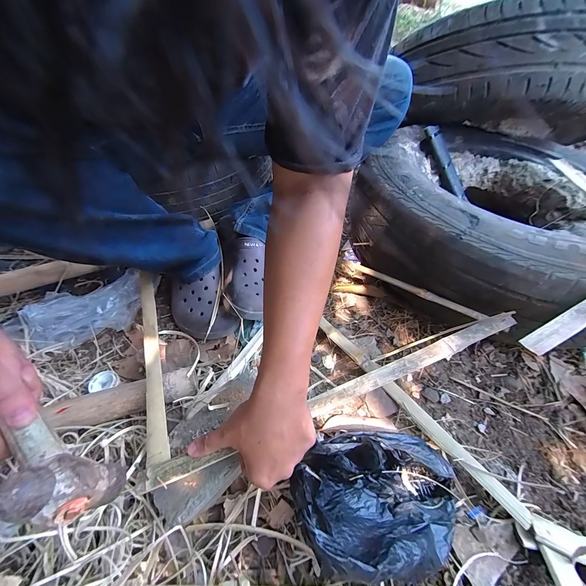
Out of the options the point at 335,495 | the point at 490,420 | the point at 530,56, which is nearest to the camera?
the point at 335,495

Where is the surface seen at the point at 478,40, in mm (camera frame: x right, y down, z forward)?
(356, -486, 500)

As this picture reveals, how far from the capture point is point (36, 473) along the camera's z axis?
160 mm

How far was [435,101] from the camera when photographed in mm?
587

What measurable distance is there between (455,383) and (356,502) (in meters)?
0.255

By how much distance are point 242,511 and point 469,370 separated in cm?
42.2

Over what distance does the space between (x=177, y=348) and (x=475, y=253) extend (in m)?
0.487

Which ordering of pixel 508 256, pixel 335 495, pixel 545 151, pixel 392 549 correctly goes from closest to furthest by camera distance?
1. pixel 392 549
2. pixel 335 495
3. pixel 508 256
4. pixel 545 151

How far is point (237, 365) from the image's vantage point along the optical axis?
43.4 cm

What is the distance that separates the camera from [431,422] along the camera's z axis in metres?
0.380

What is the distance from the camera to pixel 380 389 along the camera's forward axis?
1.353ft

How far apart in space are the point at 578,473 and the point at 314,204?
0.549 metres

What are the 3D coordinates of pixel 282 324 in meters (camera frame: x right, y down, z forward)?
(-0.010, 0.030, 0.245)

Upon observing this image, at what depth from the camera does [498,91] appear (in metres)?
0.512

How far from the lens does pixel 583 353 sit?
0.471 meters

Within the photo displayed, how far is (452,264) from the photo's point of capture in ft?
1.259

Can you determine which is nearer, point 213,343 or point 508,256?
point 508,256

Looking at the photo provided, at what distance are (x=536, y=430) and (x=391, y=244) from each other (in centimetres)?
37.4

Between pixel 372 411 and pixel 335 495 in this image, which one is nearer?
pixel 335 495

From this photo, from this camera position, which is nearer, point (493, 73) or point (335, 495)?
point (335, 495)

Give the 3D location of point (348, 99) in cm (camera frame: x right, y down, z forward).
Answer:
(4.3, -15.2, 20.5)

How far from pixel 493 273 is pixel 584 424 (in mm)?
312

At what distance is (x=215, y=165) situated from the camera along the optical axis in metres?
0.555
